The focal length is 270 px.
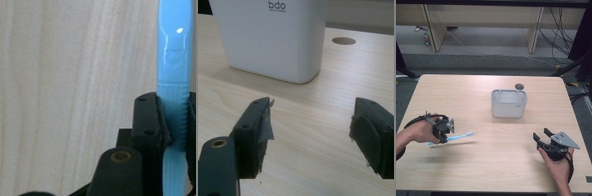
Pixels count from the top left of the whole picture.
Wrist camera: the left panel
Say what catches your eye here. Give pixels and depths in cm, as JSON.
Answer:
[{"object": "light blue toothbrush", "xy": [173, 41], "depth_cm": 7.3}]

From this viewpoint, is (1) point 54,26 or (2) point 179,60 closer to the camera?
(2) point 179,60

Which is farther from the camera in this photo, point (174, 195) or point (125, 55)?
point (125, 55)

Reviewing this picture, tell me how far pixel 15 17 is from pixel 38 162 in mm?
80

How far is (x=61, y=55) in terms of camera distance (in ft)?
0.473

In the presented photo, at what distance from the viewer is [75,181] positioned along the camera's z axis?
15.7cm

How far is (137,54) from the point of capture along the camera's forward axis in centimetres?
13.2

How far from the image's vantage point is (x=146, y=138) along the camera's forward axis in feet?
0.224

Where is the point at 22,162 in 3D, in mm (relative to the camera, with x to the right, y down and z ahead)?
(-42, 37, 165)

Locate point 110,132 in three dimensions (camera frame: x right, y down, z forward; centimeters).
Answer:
(0.7, 1.9, 14.5)

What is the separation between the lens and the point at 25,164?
16.4cm

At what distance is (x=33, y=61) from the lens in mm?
150

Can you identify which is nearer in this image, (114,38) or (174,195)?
(174,195)

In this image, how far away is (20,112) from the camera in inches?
6.23

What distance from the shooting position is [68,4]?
0.138 metres

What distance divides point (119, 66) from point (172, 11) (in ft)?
0.216

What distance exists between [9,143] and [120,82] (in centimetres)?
7.5

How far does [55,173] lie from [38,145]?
0.019 m
